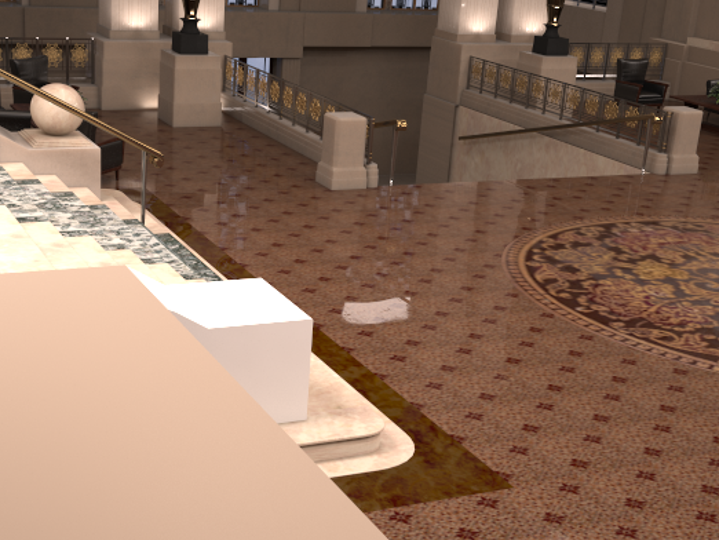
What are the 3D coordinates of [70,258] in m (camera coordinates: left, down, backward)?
(1.91, -0.08, -8.00)

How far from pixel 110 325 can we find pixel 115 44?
460 inches

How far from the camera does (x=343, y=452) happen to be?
7.31 m

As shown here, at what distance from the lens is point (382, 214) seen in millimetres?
13024

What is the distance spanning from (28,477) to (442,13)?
55.2ft

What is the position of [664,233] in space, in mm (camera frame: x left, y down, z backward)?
(-3252, -379, -13146)

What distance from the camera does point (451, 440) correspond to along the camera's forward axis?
25.2ft

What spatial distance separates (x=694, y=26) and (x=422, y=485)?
1715 cm

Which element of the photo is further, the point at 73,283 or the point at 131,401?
the point at 73,283

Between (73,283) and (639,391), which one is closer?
(73,283)

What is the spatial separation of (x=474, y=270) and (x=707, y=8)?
12695 millimetres

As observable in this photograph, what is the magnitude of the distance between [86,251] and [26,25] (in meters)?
16.0

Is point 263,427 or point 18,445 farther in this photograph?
point 263,427

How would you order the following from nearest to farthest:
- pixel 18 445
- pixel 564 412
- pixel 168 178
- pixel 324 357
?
pixel 18 445, pixel 564 412, pixel 324 357, pixel 168 178

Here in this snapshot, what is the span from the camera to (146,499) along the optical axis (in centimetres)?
465

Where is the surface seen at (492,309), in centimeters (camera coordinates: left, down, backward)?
(-112, 33, -1025)

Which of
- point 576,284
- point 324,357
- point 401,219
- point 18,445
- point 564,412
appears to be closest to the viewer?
point 18,445

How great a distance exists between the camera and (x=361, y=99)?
27.6 metres

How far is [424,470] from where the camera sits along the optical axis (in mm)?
7245

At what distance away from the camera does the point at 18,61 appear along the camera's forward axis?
16007mm

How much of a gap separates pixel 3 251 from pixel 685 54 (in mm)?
16948

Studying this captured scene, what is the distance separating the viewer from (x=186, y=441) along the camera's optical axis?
17.0 feet

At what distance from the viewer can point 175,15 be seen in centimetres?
1814
